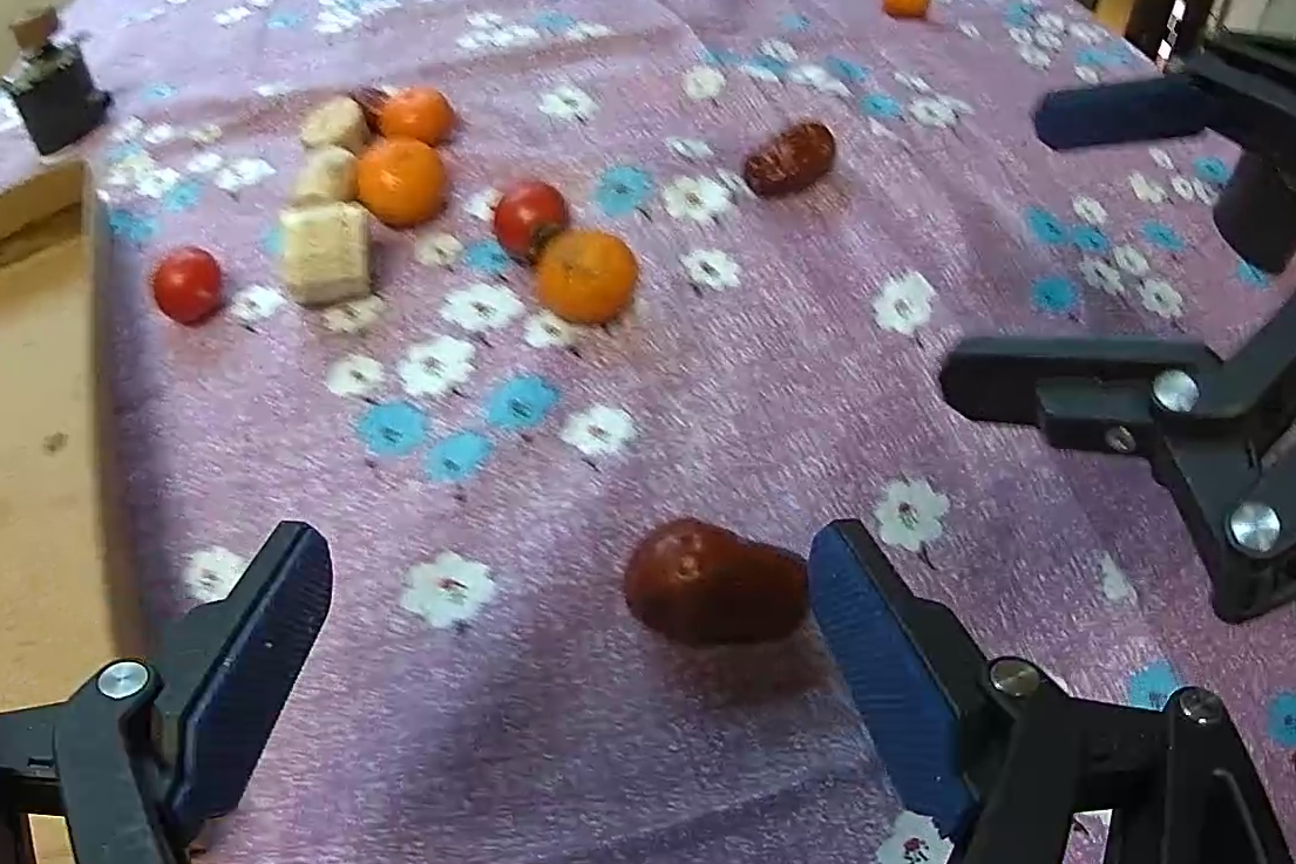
What's the range from the camera to the wrinkled date at <802, 151>?
=> I'd say 28.0cm.
width of the small orange at <399, 172>?
=> 3.6cm wide.
